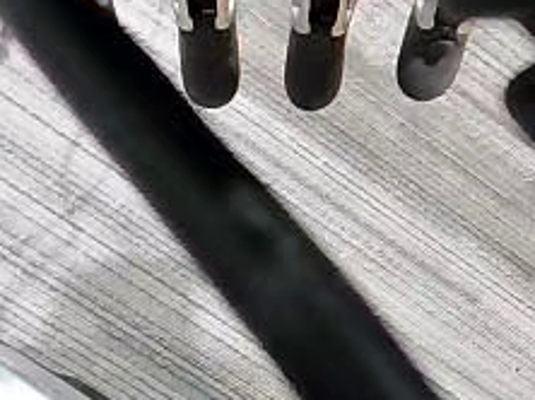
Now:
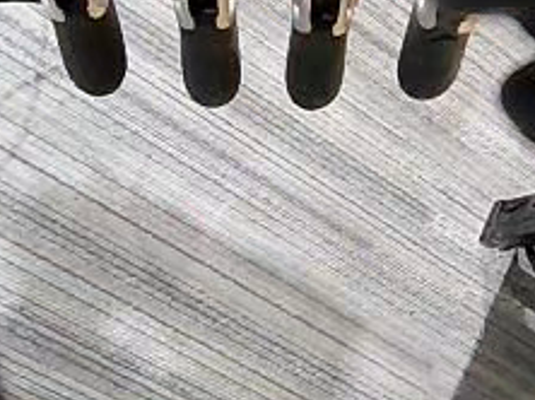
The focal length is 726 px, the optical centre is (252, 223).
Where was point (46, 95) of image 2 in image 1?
hidden
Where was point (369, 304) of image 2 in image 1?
[476, 358]
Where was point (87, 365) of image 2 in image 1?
[216, 396]
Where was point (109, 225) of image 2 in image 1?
hidden
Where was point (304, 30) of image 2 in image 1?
on the gripper
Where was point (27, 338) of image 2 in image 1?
[164, 368]
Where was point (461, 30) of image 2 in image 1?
on the gripper
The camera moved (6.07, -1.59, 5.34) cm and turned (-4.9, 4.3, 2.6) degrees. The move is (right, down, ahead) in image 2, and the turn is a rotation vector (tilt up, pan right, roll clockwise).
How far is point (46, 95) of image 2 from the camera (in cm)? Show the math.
Match in image 1: hidden, so can't triangulate
Estimated depth ≈ 61.1 cm
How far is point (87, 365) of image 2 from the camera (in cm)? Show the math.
Match in image 1: (216, 396)
Lens distortion: small
Without the rotation = (216, 396) rotated by (4.9, -4.3, -2.6) degrees = (169, 335)
Disparity in x = 169 − 87 = 82 px
Pixels from centre = 169 − 252 = -83 px
Depth = (focal length × move right − pixels from centre × move ahead) ÷ disparity = (726 × 6.07 − (-83) × 5.34) ÷ 82 = (4406.82 − (-443.22)) ÷ 82 = 4850.04 ÷ 82 = 59.1 cm
